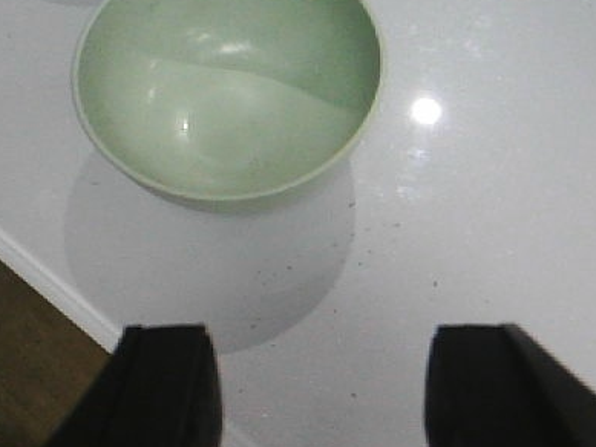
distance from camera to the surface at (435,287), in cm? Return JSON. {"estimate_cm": 34.2}
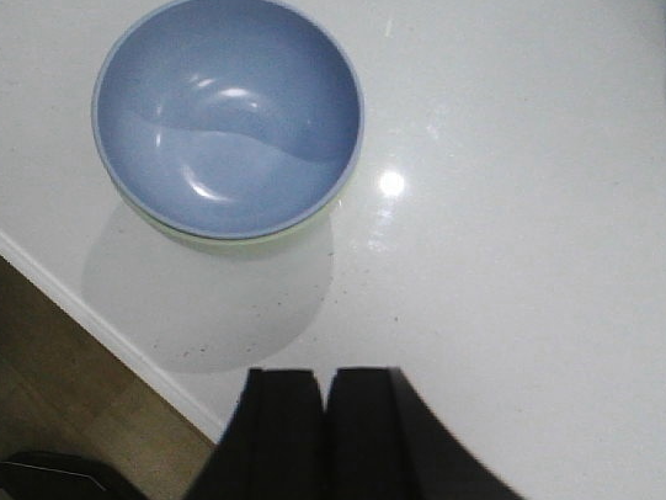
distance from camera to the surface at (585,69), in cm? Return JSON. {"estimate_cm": 43.1}
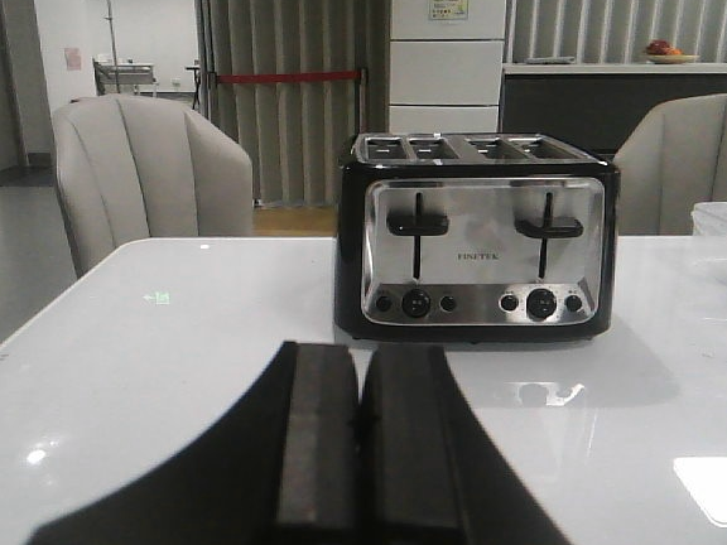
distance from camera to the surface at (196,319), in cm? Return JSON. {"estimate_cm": 65.9}
